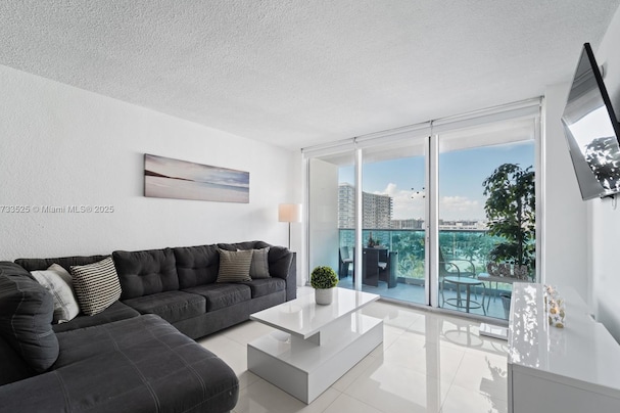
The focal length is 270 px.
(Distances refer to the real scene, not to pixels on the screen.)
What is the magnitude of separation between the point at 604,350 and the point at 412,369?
1.28m

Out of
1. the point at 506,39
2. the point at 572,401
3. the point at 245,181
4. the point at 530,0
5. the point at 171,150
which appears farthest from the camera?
the point at 245,181

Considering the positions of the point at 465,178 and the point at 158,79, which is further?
the point at 465,178

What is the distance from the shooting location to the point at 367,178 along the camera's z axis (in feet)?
14.5

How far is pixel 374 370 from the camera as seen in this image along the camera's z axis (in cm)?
218

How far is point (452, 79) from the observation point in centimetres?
254

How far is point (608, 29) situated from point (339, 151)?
125 inches

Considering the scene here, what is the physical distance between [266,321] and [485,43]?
2.65 m

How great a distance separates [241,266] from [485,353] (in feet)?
8.84

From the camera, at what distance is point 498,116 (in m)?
3.21

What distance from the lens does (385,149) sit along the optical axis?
13.9ft

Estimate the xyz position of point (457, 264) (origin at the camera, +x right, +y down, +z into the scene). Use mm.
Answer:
(1925, 757, 3581)

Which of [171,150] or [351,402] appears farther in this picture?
[171,150]

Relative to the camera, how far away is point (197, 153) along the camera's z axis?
3711mm

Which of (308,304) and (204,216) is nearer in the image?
(308,304)

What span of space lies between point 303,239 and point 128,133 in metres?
3.12

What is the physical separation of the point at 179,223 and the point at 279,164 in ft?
6.82

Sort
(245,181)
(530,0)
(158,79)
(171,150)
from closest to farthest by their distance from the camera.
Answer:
(530,0) → (158,79) → (171,150) → (245,181)

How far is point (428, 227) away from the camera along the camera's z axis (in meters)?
3.70

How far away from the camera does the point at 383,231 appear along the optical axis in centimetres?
426

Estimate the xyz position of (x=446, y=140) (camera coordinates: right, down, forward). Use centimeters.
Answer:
(183, -88, 367)

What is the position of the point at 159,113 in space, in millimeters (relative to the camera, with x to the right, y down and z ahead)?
(-1822, -1120, 3336)

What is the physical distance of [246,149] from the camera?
14.3 feet
